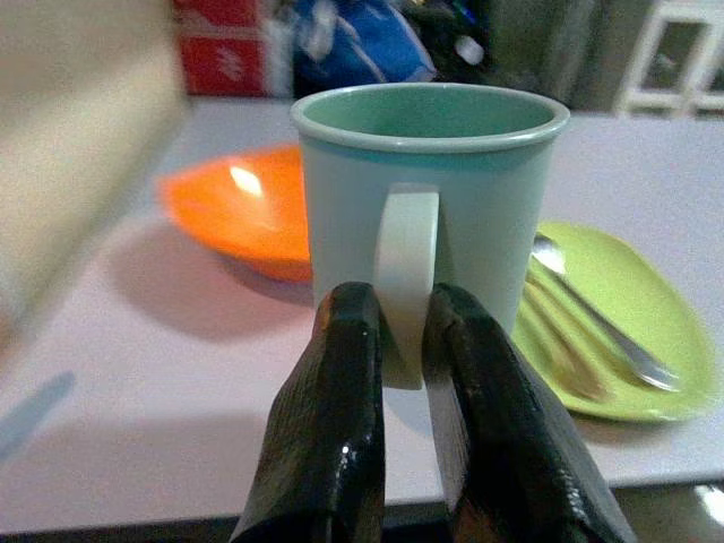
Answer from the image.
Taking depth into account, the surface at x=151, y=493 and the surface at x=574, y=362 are 233 mm apart.
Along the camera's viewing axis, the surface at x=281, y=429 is 61 mm out.
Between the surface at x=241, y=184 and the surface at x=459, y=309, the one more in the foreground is the surface at x=459, y=309.
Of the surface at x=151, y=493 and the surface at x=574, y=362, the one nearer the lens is the surface at x=151, y=493.
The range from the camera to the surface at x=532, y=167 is 119 mm.
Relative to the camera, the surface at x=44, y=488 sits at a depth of 196 mm.
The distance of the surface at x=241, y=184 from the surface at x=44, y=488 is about 248 mm.
